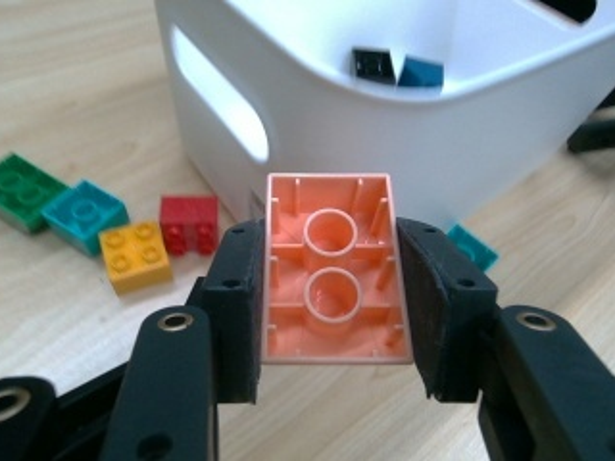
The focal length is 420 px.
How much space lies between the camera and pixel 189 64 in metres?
0.21

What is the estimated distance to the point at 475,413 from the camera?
0.22 meters

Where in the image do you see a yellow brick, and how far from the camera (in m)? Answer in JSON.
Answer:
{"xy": [135, 254], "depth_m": 0.221}

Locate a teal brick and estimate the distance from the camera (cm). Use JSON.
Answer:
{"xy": [85, 212], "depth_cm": 23.4}

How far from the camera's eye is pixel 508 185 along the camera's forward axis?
0.964ft

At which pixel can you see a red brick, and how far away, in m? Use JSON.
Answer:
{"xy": [189, 223], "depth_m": 0.223}

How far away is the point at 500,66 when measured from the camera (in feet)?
1.10

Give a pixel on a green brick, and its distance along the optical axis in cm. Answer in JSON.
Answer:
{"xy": [16, 191], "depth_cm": 22.9}

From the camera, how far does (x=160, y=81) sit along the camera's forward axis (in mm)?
334

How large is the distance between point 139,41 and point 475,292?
1.257 ft

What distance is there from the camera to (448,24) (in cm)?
35.2

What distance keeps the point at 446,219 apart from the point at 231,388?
0.667 feet

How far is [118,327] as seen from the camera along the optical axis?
21.6cm

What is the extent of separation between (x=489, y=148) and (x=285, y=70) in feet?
0.34

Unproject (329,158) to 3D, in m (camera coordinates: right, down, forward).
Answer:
(0.007, -0.025, 0.146)

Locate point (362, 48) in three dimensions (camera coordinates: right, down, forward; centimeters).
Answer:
(4.5, -15.1, 34.8)

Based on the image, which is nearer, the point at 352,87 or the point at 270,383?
the point at 352,87

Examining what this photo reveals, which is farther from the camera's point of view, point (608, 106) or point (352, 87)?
point (608, 106)

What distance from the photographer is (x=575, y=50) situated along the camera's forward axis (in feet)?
0.50

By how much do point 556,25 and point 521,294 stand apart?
0.616ft

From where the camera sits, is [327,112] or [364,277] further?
[327,112]

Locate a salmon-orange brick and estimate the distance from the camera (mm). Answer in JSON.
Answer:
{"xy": [329, 289], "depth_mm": 95}
